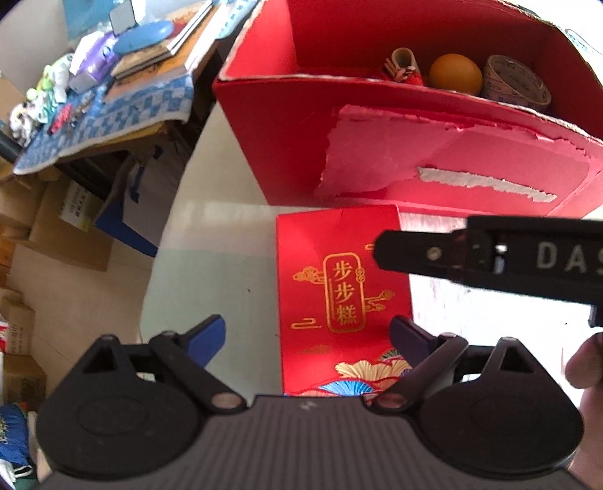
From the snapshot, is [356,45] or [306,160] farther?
[356,45]

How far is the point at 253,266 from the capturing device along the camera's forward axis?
0.692 feet

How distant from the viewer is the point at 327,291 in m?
0.163

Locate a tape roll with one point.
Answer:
[516,81]

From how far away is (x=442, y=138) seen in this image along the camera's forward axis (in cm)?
12.4

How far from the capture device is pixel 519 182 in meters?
0.144

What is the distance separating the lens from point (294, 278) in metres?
0.168

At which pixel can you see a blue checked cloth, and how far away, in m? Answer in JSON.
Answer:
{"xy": [104, 108], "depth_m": 0.313}

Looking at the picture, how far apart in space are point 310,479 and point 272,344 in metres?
0.158

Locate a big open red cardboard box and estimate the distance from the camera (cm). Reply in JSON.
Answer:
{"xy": [433, 158], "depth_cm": 14.2}

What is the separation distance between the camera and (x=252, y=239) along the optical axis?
0.217 meters

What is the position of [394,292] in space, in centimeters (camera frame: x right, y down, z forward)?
(5.0, 2.4, 15.9)

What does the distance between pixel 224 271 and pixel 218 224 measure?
0.042 meters

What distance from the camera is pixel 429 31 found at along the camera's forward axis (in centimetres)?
20.4

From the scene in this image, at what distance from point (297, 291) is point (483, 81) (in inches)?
11.21

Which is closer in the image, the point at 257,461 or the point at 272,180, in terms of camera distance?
the point at 257,461

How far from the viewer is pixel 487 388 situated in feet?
0.187

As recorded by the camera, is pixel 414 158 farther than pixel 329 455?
Yes

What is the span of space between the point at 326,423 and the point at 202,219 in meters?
0.213

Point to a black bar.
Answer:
[471,256]

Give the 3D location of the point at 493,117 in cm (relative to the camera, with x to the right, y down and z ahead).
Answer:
(8.8, -6.5, 10.1)
